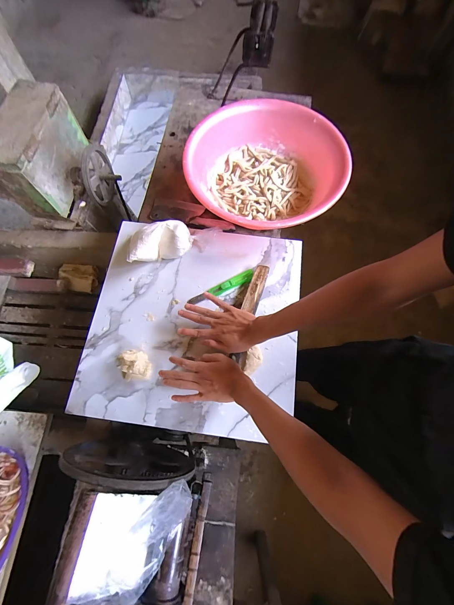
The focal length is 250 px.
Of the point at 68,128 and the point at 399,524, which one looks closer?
the point at 399,524

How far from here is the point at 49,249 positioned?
0.944 metres

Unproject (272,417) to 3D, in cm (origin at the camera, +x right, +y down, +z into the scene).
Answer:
(7.1, 17.7, 38.7)

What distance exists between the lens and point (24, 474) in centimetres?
64.7

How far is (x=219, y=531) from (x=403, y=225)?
1.954 m

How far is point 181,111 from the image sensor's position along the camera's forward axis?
2.846 feet

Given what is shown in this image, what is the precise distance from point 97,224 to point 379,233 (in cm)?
173.8

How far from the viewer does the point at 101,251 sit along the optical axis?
3.119ft

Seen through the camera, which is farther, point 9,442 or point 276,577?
point 276,577

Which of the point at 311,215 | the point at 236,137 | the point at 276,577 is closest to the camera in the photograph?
the point at 311,215

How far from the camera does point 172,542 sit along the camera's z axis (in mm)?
449

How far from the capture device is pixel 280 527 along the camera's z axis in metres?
1.102

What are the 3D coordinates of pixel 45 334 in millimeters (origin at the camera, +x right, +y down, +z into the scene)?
(-717, 125, 990)

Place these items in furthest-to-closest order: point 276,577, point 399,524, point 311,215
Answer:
point 276,577
point 311,215
point 399,524

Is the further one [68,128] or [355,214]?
[355,214]

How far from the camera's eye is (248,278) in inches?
25.38

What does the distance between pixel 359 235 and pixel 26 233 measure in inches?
73.98

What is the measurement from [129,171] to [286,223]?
5.541ft

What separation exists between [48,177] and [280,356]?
2.977ft

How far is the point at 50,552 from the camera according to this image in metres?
0.988

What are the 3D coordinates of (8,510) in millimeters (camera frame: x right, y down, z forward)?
(-525, 502, 603)

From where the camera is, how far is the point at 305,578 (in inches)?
39.21

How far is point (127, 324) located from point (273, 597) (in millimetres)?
941
